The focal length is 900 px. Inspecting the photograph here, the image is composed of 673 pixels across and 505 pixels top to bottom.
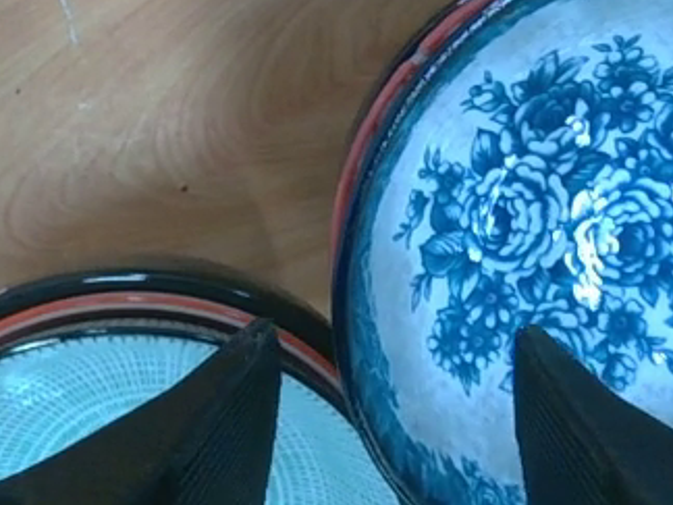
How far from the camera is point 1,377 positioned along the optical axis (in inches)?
6.25

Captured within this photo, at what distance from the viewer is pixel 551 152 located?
7.42 inches

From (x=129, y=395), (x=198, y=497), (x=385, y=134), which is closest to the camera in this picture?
(x=198, y=497)

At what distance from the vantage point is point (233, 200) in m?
0.24

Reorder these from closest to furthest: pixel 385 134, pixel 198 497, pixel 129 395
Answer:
1. pixel 198 497
2. pixel 385 134
3. pixel 129 395

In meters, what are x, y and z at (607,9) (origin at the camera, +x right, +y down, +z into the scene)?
(0.049, -0.044, 0.158)

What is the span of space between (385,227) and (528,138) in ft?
0.13

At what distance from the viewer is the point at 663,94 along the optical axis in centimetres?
18.1

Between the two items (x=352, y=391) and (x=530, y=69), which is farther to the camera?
(x=530, y=69)

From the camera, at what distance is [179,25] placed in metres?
0.23

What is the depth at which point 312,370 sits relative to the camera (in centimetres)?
16.9

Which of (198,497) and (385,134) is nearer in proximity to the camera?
(198,497)

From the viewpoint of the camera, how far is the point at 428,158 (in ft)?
0.57

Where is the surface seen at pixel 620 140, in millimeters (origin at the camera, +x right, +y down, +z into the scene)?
(61, -24, 189)

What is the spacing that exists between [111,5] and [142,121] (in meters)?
0.03

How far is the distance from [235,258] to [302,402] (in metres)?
0.08

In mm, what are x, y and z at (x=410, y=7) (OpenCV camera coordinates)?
(19, -63, 230)

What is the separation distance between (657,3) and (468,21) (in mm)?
44

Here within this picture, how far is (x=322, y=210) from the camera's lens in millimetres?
241

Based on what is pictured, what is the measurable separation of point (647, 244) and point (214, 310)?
0.10 m

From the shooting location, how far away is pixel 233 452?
10.6cm
